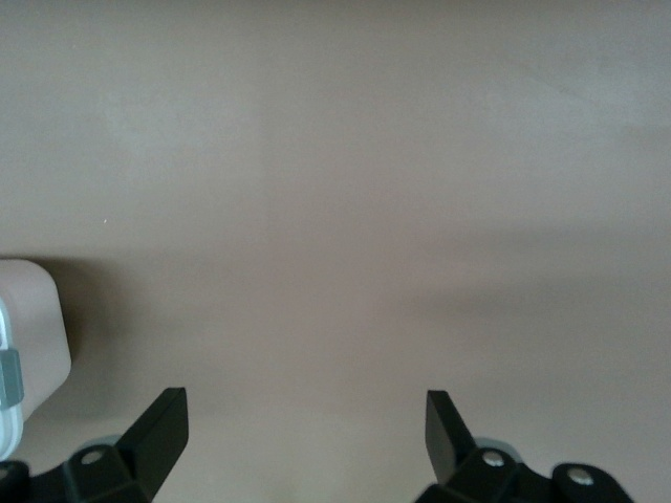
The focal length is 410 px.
[INFO] the box at (33, 324) depth (from camera) (centimeters): 49.4
[INFO] the spot at (379, 99) depth estimate (centimeters): 51.4
[INFO] the spot at (144, 483) depth from viewpoint (centimeters): 11.5
[INFO] the box at (33, 324) / the spot at (394, 149) distance (centimeters): 50.2
[INFO] the spot at (314, 178) depth (centimeters): 53.5
[INFO] d(the spot at (55, 440), the spot at (314, 178)) (centimeters): 57.0
